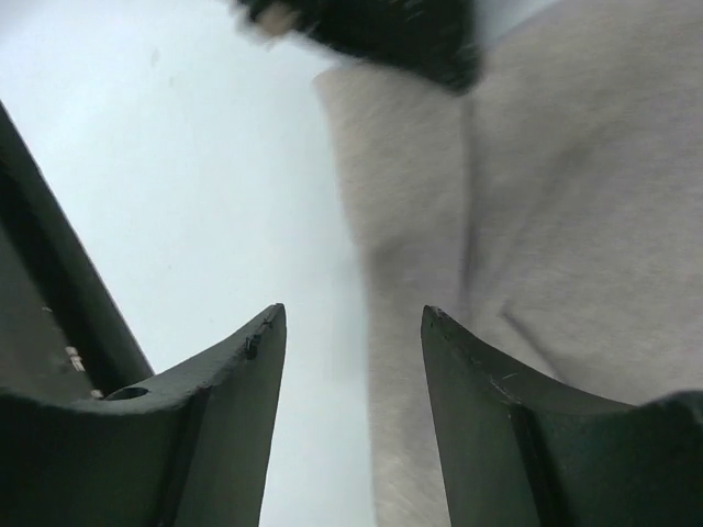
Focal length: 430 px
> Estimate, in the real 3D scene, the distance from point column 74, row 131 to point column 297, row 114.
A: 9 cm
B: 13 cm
B
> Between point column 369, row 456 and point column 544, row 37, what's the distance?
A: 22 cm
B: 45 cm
A
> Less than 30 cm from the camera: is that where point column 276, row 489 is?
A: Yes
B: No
A
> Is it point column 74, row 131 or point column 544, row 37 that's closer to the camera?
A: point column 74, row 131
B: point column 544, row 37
B
